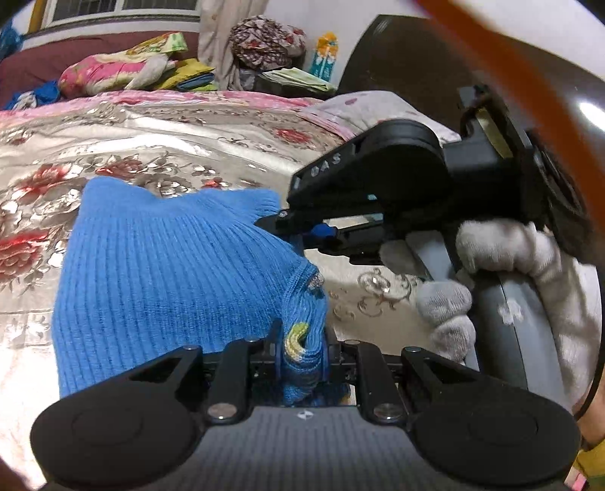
<question>Can you tell how far the spot at (241,142) is from the camera (cm)?</question>
<answer>54.0</answer>
<question>Are the camera and the spot at (279,75) separated by more than 90 cm? Yes or no?</question>
<answer>Yes</answer>
<question>What's the depth of the spot at (318,154) in this frame (cm)?</question>
<answer>62.1</answer>
<question>What's the distance to the spot at (115,98) from the camera position (cm)?</question>
<answer>68.7</answer>
<question>the spot at (255,58) or the spot at (400,193) nearer to camera</question>
<answer>spot at (400,193)</answer>
<question>depth from camera for the spot at (414,224)
Use cm.</question>
<answer>14.5</answer>
<question>Roughly how far is the spot at (115,98) from the spot at (241,142) in the actual scene (cm)?</question>
<answer>63.1</answer>
